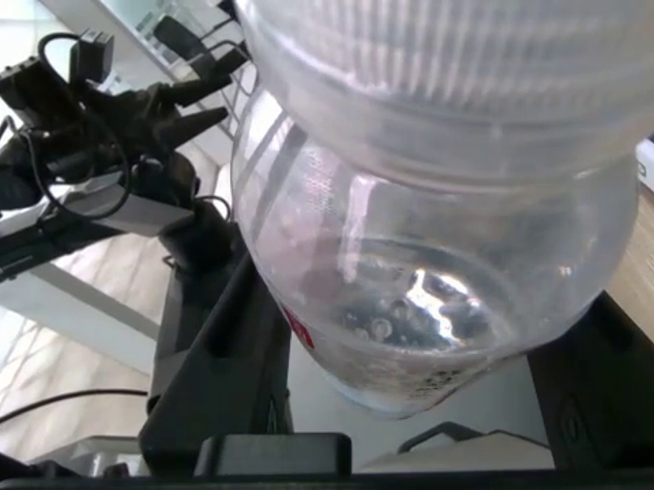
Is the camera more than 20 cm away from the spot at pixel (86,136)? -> yep
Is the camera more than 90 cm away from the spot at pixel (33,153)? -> nope
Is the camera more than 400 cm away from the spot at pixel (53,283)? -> nope
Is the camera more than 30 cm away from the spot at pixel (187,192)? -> yep
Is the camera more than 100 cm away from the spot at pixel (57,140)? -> nope
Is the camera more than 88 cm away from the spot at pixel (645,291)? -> nope
